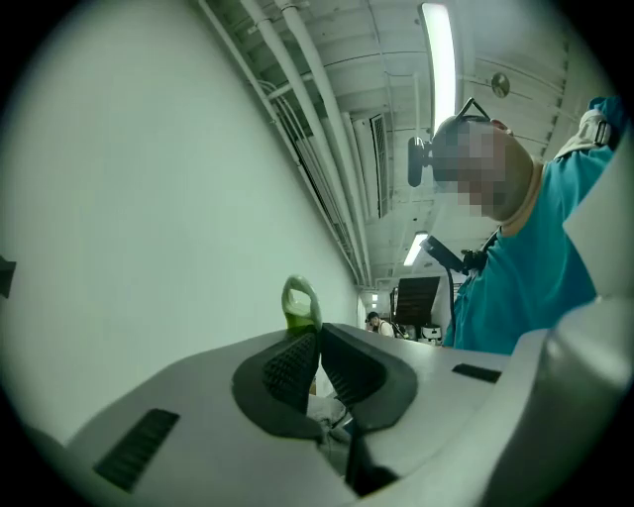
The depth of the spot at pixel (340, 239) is 7.7 ft.
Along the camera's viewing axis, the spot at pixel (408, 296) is 13.1 ft out.
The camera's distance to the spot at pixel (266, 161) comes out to 3.0 ft.
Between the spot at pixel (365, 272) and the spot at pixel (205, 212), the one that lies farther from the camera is the spot at pixel (365, 272).
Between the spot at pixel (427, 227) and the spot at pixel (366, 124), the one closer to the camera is the spot at pixel (366, 124).
